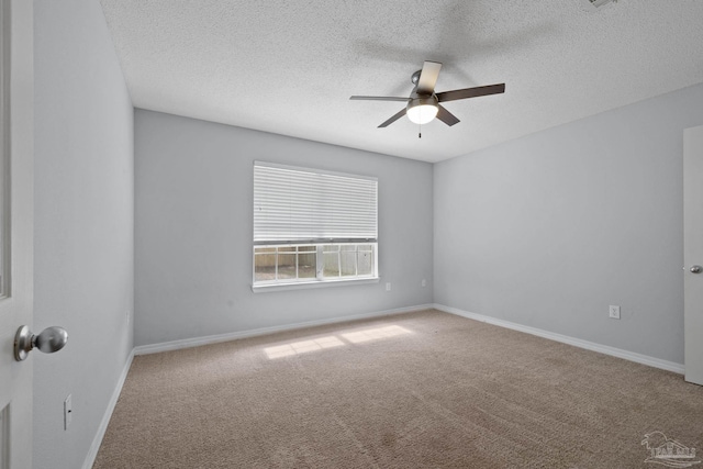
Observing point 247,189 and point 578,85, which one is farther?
point 247,189

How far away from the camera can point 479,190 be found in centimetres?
466

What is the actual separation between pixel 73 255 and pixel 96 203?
50 cm

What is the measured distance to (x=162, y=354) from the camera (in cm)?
327

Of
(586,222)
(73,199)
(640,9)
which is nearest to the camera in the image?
(73,199)

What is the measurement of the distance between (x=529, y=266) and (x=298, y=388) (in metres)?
3.19

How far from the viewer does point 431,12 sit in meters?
1.92

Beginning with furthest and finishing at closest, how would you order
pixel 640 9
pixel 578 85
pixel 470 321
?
pixel 470 321
pixel 578 85
pixel 640 9

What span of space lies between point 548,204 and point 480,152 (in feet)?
4.21

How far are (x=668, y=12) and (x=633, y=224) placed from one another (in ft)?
6.43

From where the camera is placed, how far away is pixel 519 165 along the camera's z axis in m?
4.13

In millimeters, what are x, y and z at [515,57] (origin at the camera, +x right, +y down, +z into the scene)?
(1233, -1327, 2363)

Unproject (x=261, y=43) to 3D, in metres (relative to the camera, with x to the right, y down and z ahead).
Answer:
(-0.63, -1.34, 2.21)

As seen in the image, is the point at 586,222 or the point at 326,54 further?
the point at 586,222

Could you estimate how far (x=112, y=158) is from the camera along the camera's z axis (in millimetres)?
2230

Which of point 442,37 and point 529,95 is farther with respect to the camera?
point 529,95

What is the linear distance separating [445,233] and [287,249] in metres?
2.63

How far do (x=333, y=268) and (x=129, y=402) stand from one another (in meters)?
2.74

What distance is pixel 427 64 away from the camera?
2098 mm

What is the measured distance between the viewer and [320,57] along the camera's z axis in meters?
2.38

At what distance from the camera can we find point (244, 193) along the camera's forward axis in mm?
3809

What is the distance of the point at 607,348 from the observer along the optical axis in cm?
327

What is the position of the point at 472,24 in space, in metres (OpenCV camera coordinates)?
(0.78, -1.34, 2.02)
